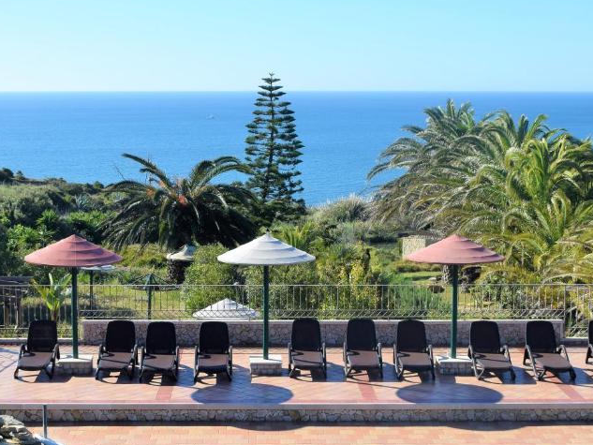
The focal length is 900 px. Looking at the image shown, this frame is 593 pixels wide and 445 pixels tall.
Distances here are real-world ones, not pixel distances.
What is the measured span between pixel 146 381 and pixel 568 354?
290 inches

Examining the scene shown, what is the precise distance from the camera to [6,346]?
623 inches

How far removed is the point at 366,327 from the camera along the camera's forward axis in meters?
14.7

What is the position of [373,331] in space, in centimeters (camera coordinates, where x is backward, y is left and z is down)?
(-1478, -126, 179)

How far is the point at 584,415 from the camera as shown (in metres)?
13.3

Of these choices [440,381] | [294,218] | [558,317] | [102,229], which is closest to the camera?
[440,381]

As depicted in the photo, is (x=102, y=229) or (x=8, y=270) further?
(x=102, y=229)

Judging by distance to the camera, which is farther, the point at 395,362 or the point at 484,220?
the point at 484,220

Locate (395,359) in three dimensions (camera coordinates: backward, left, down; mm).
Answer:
(-14345, -1583, 2186)

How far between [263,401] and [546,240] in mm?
10664

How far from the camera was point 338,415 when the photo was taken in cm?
1303

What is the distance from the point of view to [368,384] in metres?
14.0

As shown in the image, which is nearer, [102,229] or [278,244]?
[278,244]

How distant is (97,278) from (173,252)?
293cm

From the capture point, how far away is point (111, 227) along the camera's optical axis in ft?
96.9

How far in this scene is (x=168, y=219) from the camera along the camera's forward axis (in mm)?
29002

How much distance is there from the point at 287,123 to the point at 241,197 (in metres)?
11.3

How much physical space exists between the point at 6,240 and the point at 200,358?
629 inches

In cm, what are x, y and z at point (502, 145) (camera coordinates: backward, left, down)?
(-3005, -678, -252)

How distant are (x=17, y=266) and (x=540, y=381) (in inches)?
706

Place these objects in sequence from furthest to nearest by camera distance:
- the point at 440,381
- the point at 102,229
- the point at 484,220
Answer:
the point at 102,229
the point at 484,220
the point at 440,381

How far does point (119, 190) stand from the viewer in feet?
95.4

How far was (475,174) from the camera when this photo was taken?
2859cm
